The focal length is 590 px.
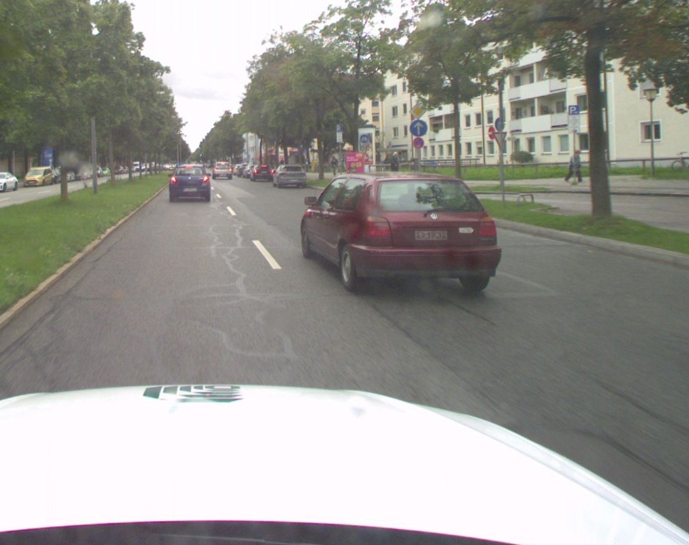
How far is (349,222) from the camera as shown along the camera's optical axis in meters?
7.23

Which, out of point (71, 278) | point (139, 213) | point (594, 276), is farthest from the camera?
point (139, 213)

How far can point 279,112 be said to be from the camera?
138ft

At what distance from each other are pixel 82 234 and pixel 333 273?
16.0ft

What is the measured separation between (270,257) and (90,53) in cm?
1046

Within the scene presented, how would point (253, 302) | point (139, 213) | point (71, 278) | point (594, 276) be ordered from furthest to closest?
point (139, 213) > point (594, 276) > point (71, 278) > point (253, 302)

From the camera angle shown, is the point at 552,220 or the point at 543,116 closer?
the point at 552,220

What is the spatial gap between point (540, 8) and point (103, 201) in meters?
14.9

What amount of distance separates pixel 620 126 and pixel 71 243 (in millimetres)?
44890

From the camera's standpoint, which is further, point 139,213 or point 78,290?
point 139,213

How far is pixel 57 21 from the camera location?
927cm

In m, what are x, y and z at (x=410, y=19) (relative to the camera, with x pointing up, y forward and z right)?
(7.41, 17.90, 1.90)

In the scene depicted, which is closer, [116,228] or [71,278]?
[71,278]

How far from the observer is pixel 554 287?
8.04 metres

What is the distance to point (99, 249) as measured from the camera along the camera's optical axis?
9.79 metres

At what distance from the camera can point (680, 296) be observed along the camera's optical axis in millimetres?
7997

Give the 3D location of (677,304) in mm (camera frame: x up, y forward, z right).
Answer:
(-225, 7525, 3284)

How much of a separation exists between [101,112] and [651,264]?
645 inches

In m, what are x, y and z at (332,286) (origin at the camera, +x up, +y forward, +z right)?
(-0.16, 7.43, -0.22)

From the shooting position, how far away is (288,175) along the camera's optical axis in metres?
36.0

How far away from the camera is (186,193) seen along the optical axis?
864 inches

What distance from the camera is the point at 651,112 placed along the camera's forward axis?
144 ft

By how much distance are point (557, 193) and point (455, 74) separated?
28.3ft
